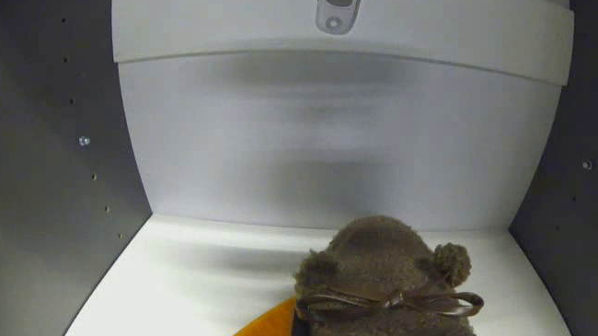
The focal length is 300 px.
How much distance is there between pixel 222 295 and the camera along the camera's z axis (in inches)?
6.52

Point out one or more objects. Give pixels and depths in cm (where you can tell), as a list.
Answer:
- white shelf (458, 34): 15.0 cm
- small silver flip phone (339, 0): 15.0 cm
- brown fuzzy shoe (385, 269)
- back wall (329, 140): 20.0 cm

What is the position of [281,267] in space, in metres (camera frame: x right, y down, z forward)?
(-0.013, 0.076, 0.191)

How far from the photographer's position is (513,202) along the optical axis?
8.25 inches

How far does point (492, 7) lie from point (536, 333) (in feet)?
0.78

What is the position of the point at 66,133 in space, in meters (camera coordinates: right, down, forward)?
(-0.150, -0.025, 0.150)

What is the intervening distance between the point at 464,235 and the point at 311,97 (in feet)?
0.57

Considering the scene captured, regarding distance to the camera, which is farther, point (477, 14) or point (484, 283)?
point (484, 283)

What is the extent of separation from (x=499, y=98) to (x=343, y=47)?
0.367ft

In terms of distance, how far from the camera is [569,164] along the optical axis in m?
0.15

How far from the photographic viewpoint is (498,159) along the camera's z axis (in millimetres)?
191

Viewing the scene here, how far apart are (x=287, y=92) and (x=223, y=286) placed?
146 mm

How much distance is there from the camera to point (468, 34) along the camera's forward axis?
5.84 inches

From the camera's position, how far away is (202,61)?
0.587 feet

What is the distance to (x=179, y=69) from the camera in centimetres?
18.3

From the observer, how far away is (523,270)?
6.53 inches

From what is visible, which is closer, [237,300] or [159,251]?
[237,300]
